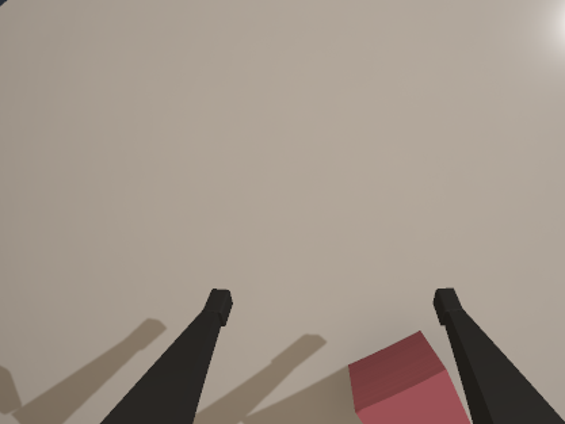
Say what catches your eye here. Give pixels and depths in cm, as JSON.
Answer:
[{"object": "cube", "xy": [407, 398], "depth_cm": 13.4}]

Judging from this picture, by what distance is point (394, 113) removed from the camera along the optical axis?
6.61 inches

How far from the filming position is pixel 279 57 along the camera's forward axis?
17.3 centimetres

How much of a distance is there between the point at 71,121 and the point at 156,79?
69 millimetres

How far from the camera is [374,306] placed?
17.8 cm

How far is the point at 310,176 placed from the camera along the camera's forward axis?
17.6cm

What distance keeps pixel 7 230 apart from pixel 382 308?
0.272 m

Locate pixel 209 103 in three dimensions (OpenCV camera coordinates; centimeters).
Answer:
(-4.2, -5.9, 17.9)

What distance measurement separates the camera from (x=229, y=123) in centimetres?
17.9

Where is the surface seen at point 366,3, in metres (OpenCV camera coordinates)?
(0.045, -0.119, 0.164)

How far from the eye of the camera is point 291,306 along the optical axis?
0.600 ft

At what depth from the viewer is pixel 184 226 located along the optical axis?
186 millimetres

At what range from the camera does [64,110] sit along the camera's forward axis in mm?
191

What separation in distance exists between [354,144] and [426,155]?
0.130 feet
